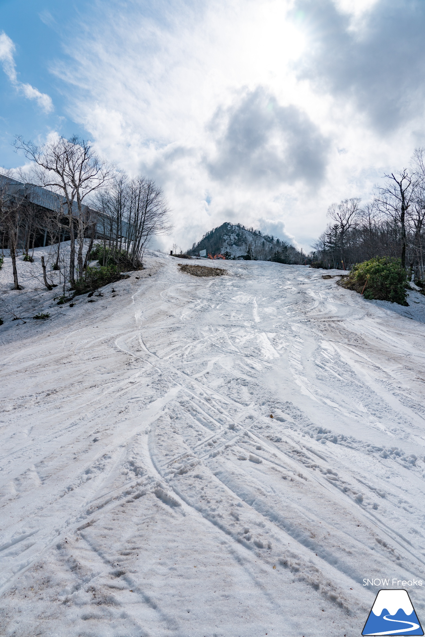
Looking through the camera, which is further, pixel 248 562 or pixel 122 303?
pixel 122 303

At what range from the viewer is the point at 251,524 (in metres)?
2.43

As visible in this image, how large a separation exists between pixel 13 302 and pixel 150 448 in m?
14.6

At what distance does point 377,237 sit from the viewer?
3431 centimetres

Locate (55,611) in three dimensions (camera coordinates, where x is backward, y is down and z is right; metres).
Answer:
(-1.76, 1.93, -1.03)

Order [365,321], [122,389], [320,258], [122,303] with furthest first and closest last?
[320,258] > [122,303] > [365,321] > [122,389]

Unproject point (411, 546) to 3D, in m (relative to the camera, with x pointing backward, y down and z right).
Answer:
(-2.23, 1.91, 1.66)

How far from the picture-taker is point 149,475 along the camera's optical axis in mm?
2963

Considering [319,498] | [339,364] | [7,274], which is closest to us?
[319,498]

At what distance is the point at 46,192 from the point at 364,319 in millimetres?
28494

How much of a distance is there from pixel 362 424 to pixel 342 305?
350 inches

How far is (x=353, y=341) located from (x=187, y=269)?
15358mm

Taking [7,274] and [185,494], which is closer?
[185,494]

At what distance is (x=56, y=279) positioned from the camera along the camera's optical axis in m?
17.8

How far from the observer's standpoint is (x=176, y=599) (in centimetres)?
186

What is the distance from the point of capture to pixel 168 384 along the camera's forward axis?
527 cm

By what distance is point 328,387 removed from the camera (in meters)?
5.18

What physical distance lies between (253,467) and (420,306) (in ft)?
39.0

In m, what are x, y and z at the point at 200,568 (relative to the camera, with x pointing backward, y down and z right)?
(-2.06, 1.93, -0.10)

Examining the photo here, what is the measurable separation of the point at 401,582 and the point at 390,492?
972 millimetres

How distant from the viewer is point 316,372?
585 centimetres

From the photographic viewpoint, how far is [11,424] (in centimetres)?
407

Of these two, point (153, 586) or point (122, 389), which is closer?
point (153, 586)
